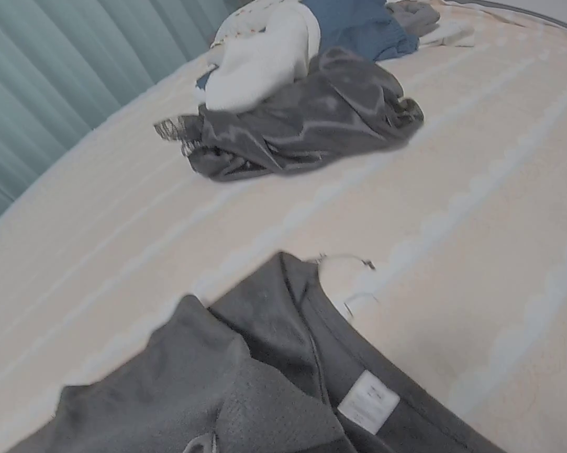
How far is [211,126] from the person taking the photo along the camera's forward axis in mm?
259

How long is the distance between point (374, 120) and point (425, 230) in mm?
96

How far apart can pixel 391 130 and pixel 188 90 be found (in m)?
0.57

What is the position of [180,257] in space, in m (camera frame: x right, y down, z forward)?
(-0.085, 0.024, 0.214)

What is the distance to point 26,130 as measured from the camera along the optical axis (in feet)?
3.18

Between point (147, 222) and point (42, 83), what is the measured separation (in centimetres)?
137.0

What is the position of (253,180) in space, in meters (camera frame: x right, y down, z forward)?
(-0.027, -0.043, 0.259)

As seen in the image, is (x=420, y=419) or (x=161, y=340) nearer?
(x=420, y=419)

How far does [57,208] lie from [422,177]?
2.036ft

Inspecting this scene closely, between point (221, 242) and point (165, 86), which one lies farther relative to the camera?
point (165, 86)

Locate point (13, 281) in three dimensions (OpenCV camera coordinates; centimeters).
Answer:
(-46.7, 6.9, 32.1)

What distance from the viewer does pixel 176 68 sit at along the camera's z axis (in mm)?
1318

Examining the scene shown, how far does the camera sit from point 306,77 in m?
0.25

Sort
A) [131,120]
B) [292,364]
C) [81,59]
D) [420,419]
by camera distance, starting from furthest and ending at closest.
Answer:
[81,59] > [131,120] > [292,364] > [420,419]

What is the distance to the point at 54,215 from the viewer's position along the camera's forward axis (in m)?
0.44

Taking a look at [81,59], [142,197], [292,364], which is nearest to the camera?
[292,364]

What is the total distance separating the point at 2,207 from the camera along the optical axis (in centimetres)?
100.9

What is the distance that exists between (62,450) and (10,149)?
1.57m

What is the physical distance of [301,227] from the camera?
201 millimetres

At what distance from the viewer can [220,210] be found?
0.795 ft

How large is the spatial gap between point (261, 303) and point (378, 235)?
0.09 metres

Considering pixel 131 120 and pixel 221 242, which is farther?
pixel 131 120

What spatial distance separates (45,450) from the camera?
0.10 metres
